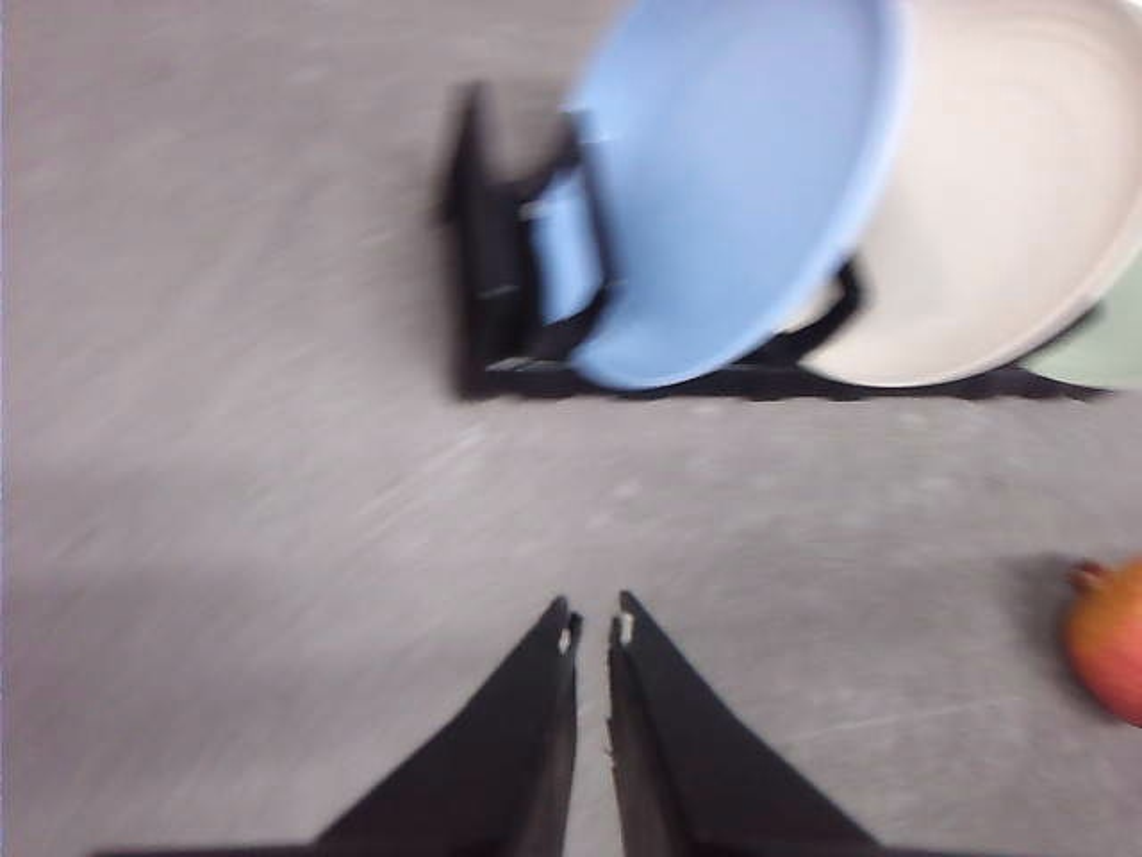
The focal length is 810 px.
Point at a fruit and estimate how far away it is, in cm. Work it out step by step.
Location: (1103, 620)
Opposite edges: (1102, 566), (1102, 702)
Apparent span = 702 − 566 = 136 px
Real span ≈ 6.3 cm
Distance from the camera = focal length × real span ÷ apparent span = 810 × 6.3 ÷ 136 = 37.5 cm
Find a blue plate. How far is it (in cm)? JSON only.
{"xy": [739, 120], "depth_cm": 34.2}
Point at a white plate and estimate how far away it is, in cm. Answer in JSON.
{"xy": [1009, 218], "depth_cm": 37.4}
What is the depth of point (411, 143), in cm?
45.0
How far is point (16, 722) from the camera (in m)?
0.266
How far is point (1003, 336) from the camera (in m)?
0.354
